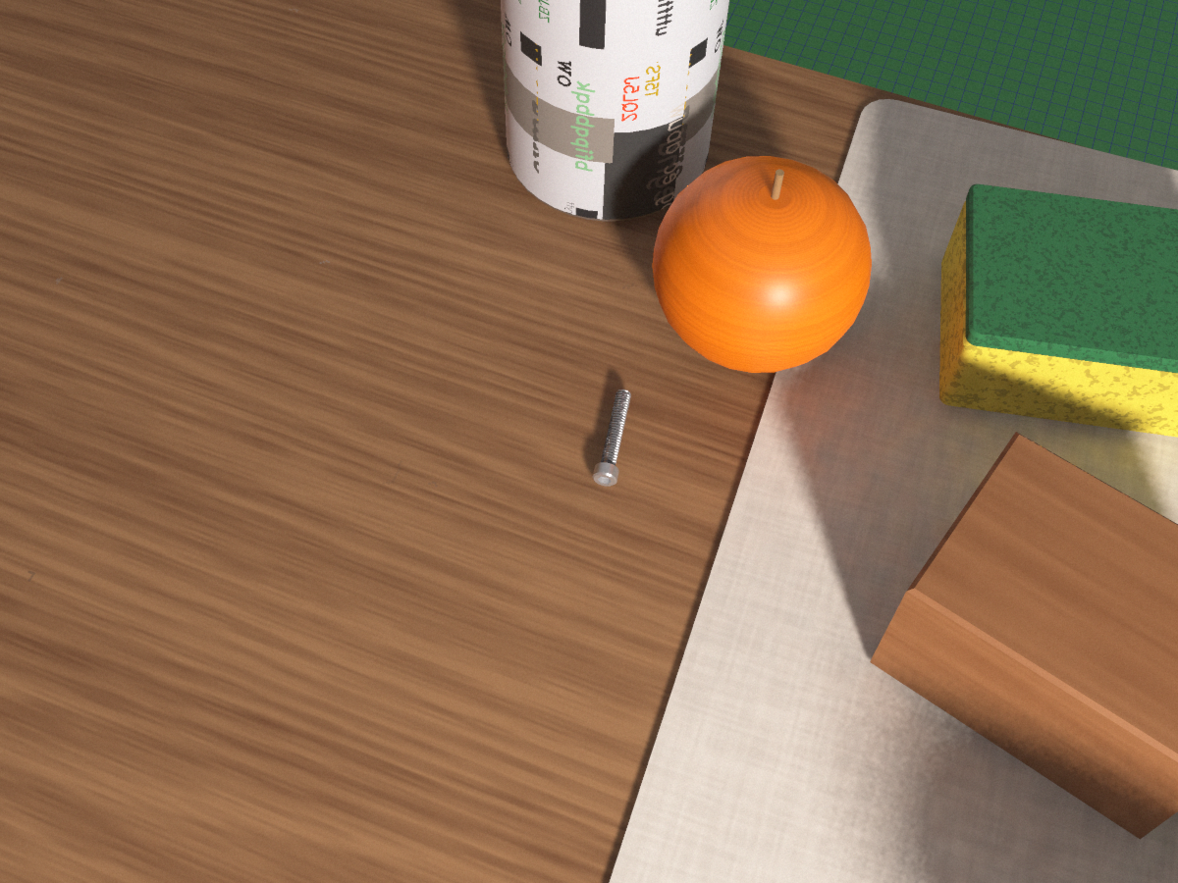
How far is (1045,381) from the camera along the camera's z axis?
41.2 cm

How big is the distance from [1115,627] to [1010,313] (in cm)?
10.8

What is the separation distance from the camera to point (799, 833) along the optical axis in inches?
14.08

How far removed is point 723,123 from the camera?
50.1 cm

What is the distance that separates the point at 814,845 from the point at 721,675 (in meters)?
0.05

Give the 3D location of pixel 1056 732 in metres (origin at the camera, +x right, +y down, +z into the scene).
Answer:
(0.122, 0.076, 0.346)

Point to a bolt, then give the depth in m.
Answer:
(613, 441), 0.418 m

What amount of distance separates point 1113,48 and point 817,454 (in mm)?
1701

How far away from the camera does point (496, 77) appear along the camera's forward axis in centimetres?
51.1

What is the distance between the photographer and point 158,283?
455 millimetres

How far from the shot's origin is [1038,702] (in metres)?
0.34

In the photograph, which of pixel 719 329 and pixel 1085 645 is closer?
pixel 1085 645

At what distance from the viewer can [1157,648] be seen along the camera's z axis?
1.098 feet

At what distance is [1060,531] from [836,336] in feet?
0.31

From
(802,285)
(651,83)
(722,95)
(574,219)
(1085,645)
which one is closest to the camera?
(1085,645)

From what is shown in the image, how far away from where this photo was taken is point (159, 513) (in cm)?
40.7

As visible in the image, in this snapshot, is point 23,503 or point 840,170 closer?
point 23,503

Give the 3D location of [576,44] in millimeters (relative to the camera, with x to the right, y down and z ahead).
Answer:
(-4, -121, 404)
